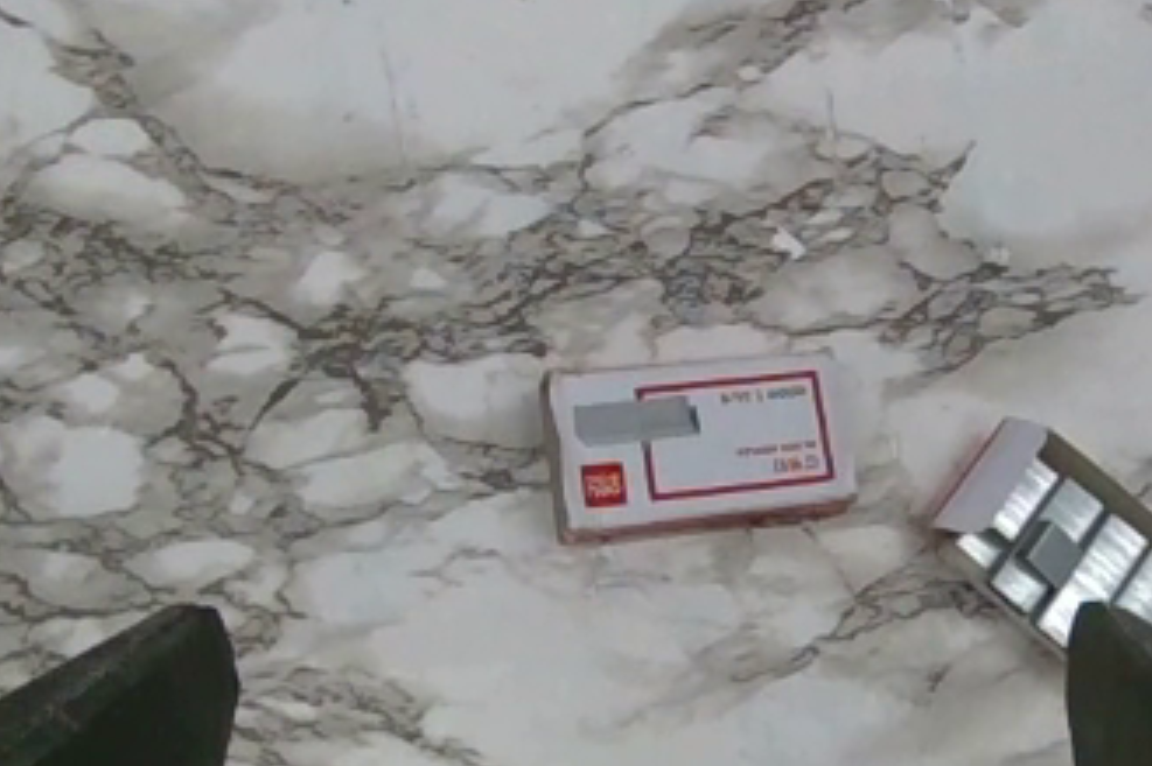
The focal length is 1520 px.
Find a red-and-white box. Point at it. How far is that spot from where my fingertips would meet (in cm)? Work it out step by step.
Where the fingertips would meet: pixel (643, 640), depth ≈ 14.9 cm
Red-and-white box: pixel (698, 445), depth ≈ 34.6 cm
Forward = object depth - fingertip depth = 34.6 - 14.9 = 19.7 cm
Right of the fingertips ≈ 0.3 cm
Down from the fingertips ≈ -1.9 cm
Straight-line distance = sqrt(forward^2 + right^2 + down^2) = sqrt(19.7^2 + 0.3^2 + (-1.9)^2) = 19.8 cm
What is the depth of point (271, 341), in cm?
35.1
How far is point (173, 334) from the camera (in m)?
0.35
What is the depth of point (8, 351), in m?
0.34
